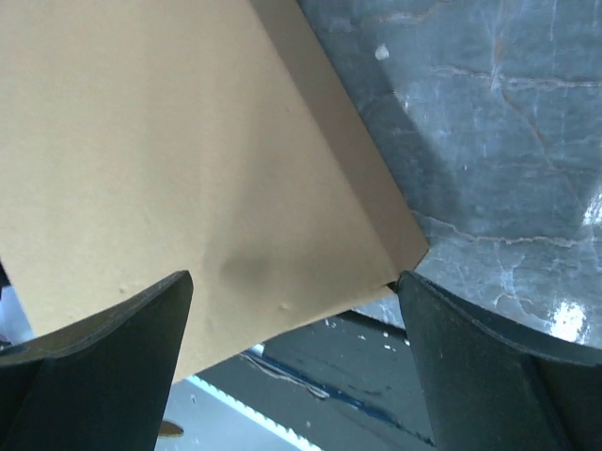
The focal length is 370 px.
Is the box at pixel column 188, row 168 nearer than 0.4 m to the camera or not? yes
Which has the larger distance to the camera, the spot at pixel column 447, row 315 or the spot at pixel column 542, row 297? It would be the spot at pixel column 542, row 297.
Compute the depth of the spot at pixel column 49, row 389 in camera coordinates. [metres] Around 0.064 m.
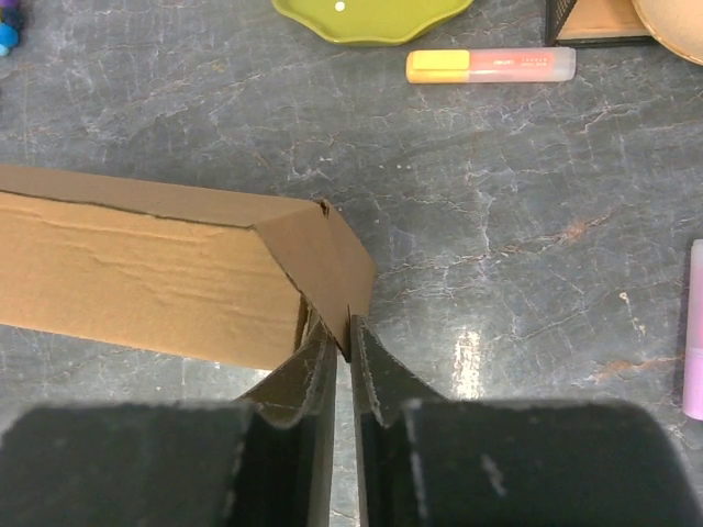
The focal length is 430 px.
Is the spot at pixel column 168, row 394 nearer than 0.56 m to the camera or not? yes
Which has the larger distance to the camera, the highlighter at pixel column 490, row 64 or the spot at pixel column 213, row 137? It would be the spot at pixel column 213, row 137.
Compute the depth of the spot at pixel column 514, row 393 in camera coordinates. [metres] Around 0.308 m.
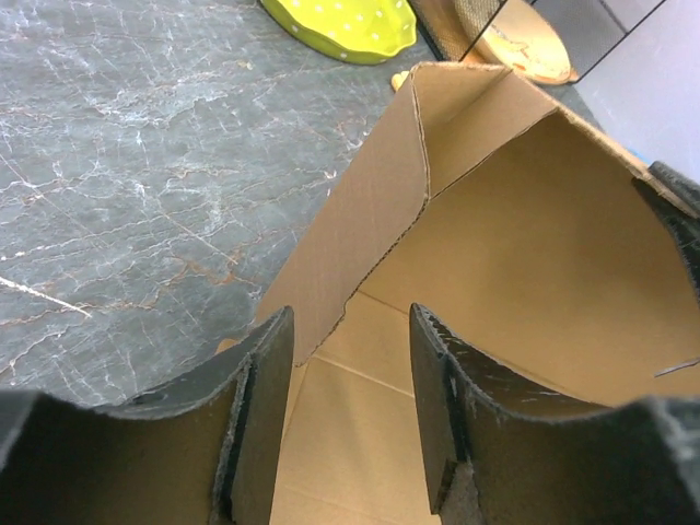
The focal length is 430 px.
Is the spot at pixel column 595, row 112 nearer than 0.3 m to the camera or not? no
Which has the larger distance to the camera, the spot at pixel column 275, row 501 or the spot at pixel column 523, row 284? It would be the spot at pixel column 523, row 284.
Compute the depth of the box floor at pixel column 350, row 439 in camera coordinates. [metres] Around 0.264 m.
